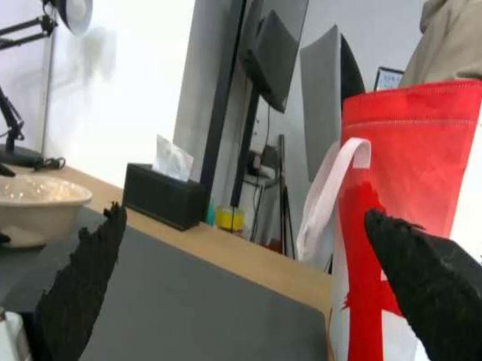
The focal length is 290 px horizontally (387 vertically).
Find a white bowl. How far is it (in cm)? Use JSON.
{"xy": [31, 208], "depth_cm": 46.3}
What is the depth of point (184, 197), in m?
0.85
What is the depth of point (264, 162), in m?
2.66
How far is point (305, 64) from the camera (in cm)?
191.7
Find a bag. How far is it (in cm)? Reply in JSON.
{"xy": [422, 157], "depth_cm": 24.4}
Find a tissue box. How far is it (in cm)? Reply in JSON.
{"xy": [165, 199], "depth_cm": 87.5}
